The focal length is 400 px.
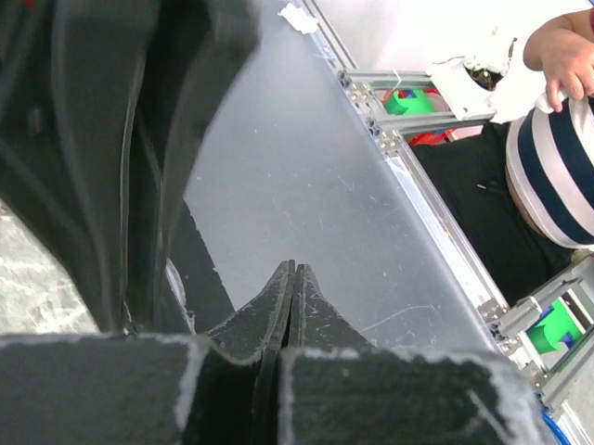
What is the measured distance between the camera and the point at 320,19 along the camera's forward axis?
0.862 meters

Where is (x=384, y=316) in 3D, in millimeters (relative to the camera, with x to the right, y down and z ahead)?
(124, 133, 559)

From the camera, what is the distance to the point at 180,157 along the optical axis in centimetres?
14.0

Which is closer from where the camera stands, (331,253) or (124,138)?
(124,138)

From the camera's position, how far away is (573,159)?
78.2 cm

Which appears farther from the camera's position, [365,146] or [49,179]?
[365,146]

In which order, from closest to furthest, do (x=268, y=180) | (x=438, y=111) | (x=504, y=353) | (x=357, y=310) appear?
(x=357, y=310), (x=268, y=180), (x=504, y=353), (x=438, y=111)

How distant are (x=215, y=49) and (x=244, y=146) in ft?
1.573

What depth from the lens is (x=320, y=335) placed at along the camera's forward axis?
85mm

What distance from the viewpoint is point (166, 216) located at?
0.145 m

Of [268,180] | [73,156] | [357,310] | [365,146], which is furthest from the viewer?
[365,146]

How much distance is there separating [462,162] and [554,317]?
398mm

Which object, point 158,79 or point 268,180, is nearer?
point 158,79

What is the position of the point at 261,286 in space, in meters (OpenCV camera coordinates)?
(-0.010, 0.018, 0.115)

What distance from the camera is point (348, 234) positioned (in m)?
0.604

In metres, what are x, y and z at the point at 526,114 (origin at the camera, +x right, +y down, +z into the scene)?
(0.562, -0.264, 0.951)

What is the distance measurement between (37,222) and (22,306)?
0.300m

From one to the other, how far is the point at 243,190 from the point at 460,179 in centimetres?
57.7

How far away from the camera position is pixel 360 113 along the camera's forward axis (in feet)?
2.514

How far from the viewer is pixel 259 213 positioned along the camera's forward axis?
55.0 centimetres

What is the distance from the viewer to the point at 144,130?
0.133 metres

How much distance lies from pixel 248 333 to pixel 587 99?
0.965m

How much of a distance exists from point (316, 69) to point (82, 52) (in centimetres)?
72.2
